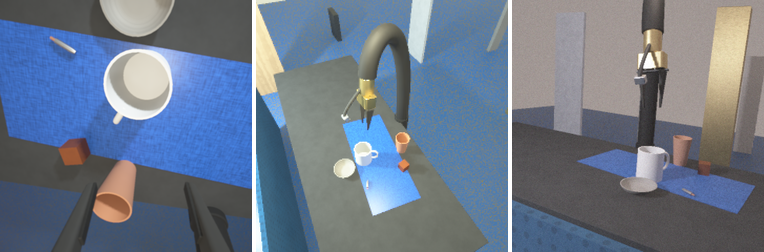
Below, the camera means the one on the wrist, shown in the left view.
Which way, and how far, should the hand shift sideways to be centered on the plug in inches?
left 5.3
How far is the mug located at (x=138, y=84) laterally from where the fingertips are in inches?
left 0.2
How far is the cube laterally from where the fingertips are in inches?
left 5.4
How much approach distance remains between the fingertips and the cube in inches? Number only.
7.5
Quick one: depth of the plug in inches? Number only.
11.4
Along the direction of approach, how far does the mug located at (x=138, y=84) lie ahead of the tips in inches? Number only.
9.1
